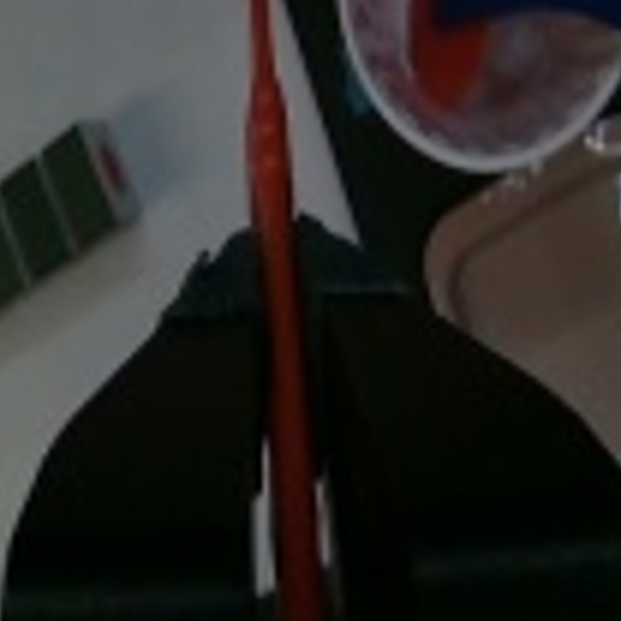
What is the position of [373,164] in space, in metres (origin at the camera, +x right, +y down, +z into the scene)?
(0.028, -0.050, 0.425)

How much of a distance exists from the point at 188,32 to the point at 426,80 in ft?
0.379

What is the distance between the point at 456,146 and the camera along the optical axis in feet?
1.066

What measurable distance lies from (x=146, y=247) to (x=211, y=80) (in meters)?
0.067

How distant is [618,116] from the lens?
1.347 feet

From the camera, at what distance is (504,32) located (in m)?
0.382

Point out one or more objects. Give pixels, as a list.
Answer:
- red knife [259, 62]

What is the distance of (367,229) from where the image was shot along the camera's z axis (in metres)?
0.428

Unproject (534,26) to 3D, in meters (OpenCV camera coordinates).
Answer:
(0.088, -0.084, 0.368)

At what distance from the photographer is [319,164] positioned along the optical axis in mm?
425

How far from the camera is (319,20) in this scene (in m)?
0.420

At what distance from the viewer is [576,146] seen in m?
0.412

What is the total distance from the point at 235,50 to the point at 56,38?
0.288 feet

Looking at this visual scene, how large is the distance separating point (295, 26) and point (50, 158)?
0.391 feet

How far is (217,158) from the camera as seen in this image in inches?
16.93
